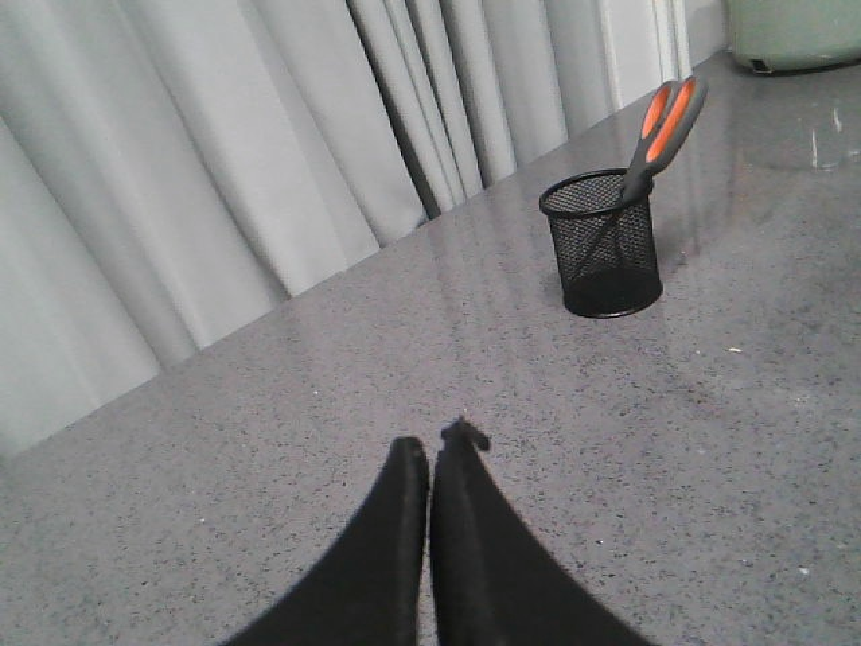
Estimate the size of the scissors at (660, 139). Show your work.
Physical span ~ 9.3 cm
Edge pixels: (637, 195), (687, 77)
Span in pixels = sqrt((687 - 637)**2 + (195 - 77)**2) = 128 px
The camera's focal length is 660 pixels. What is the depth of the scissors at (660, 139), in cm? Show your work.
Distance from the camera = focal length * physical span / span in pixels = 660 * 9.3 / 128 = 48.0 cm
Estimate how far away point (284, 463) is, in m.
0.484
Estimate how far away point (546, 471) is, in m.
0.409
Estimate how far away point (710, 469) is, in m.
0.378
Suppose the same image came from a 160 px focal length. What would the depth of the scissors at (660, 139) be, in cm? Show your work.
Distance from the camera = focal length * physical span / span in pixels = 160 * 9.3 / 128 = 11.6 cm
